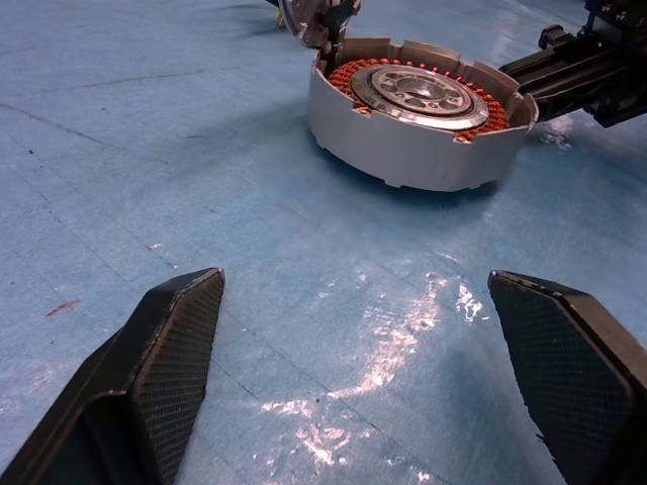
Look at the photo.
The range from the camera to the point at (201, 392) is 0.089 m.
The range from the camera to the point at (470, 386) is 0.103 m.
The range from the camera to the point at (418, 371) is 0.104 m.
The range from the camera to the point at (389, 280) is 0.125 m.
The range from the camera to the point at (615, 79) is 0.188 m.
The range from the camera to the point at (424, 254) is 0.137 m.
